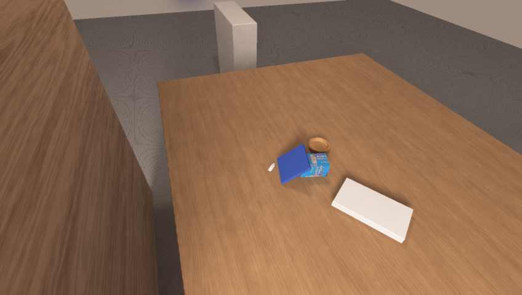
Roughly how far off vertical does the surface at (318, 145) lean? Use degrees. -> 90
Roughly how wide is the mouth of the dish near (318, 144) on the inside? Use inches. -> 2.6
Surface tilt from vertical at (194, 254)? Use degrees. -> 90
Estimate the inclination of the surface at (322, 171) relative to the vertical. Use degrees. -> 0
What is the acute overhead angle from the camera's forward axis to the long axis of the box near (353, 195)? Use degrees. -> 56
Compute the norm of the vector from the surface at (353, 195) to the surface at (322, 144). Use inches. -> 8.7
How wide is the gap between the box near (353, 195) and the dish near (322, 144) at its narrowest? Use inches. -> 4.7
